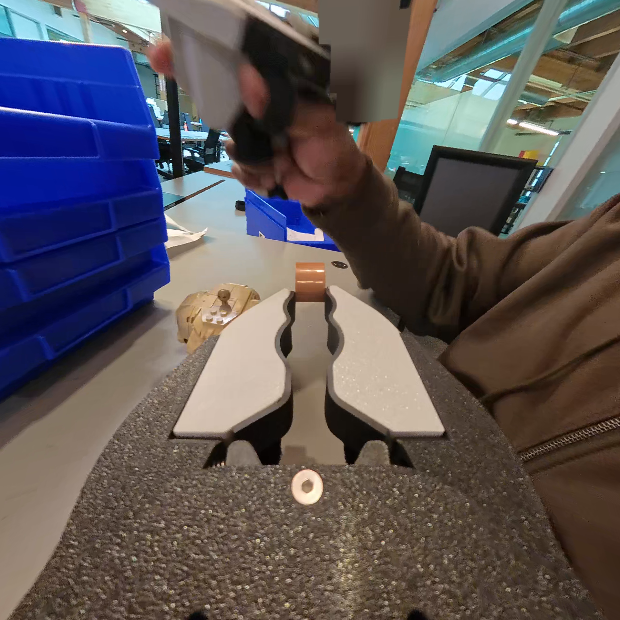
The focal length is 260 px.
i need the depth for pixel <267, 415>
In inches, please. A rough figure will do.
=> approx. 3 inches
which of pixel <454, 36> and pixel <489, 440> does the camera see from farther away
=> pixel <454, 36>
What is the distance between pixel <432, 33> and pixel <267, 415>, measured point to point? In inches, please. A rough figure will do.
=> approx. 233 inches
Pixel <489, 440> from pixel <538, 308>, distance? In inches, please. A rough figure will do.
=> approx. 12 inches
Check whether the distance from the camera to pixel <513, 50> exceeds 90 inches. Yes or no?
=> yes
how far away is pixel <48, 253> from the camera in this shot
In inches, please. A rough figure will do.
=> approx. 7 inches
